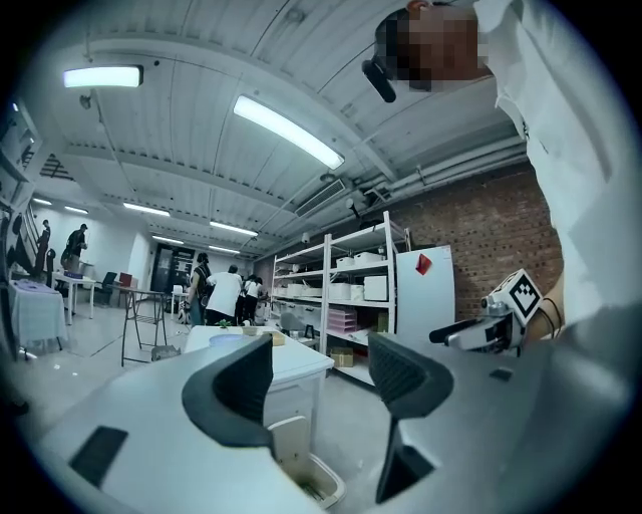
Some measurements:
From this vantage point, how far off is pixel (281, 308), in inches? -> 117.5
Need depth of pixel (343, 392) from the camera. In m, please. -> 1.342
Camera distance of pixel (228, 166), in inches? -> 77.5
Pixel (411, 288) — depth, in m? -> 1.268
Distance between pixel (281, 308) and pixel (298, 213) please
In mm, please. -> 1972
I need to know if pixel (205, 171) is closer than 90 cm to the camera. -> no
